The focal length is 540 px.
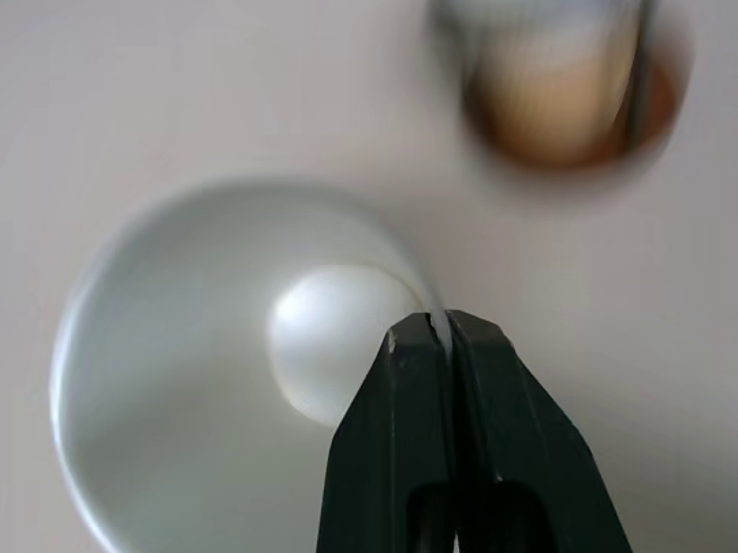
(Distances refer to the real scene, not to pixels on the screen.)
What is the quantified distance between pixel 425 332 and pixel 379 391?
1.5 cm

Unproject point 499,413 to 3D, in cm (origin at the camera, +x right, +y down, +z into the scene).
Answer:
(1.6, 1.7, 6.4)

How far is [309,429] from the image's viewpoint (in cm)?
14.5

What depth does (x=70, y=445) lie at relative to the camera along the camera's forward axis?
0.096m

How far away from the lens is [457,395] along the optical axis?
0.072 m

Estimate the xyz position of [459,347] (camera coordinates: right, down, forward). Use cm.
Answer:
(1.3, 1.0, 7.6)

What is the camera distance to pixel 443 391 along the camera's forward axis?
7.0 centimetres

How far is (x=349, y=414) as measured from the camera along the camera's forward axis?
0.225ft

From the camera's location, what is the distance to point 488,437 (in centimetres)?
6.2

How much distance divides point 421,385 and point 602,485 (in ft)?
0.078

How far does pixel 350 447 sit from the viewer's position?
0.064 meters

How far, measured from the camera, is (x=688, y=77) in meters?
0.235
